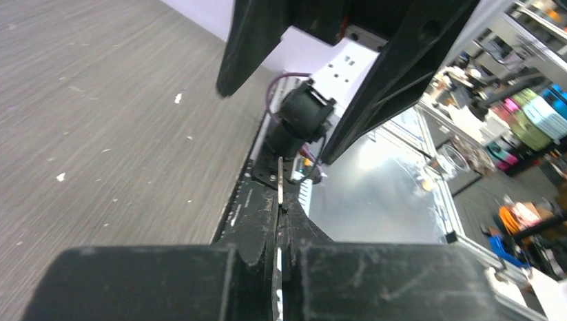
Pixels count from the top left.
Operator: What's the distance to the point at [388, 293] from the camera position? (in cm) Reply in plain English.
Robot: Somewhere near 3.1 centimetres.
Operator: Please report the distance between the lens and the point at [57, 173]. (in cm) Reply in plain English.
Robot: 33.9 centimetres, roughly.
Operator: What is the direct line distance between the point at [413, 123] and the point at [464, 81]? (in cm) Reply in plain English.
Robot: I'd say 34.8 centimetres.
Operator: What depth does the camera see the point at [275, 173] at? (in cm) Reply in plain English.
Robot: Somewhere near 52.2 centimetres.
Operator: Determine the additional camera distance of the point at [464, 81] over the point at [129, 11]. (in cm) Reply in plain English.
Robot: Around 59.2 centimetres, I think.
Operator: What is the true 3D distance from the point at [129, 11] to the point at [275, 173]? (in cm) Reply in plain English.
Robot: Around 45.1 centimetres.
